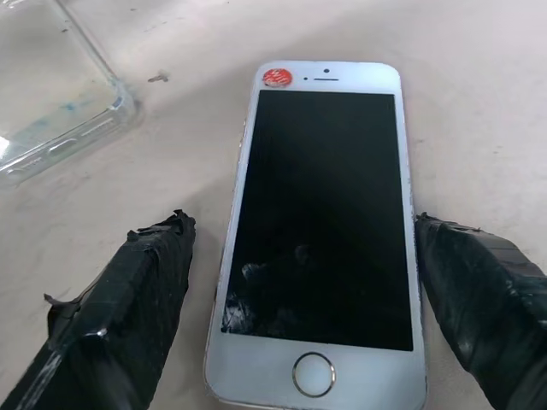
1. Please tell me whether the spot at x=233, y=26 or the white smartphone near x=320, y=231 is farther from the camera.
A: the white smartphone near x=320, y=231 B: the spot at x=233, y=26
B: the spot at x=233, y=26
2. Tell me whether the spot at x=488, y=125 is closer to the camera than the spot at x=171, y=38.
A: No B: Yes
B: Yes
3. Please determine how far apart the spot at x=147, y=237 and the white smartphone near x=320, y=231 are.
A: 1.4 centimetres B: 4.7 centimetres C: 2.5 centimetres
B: 4.7 centimetres
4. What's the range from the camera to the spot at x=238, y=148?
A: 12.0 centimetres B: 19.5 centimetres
A: 12.0 centimetres
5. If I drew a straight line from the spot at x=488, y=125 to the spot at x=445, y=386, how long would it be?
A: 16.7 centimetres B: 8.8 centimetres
B: 8.8 centimetres
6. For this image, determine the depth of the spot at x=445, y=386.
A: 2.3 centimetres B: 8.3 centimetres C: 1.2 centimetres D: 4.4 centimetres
B: 8.3 centimetres
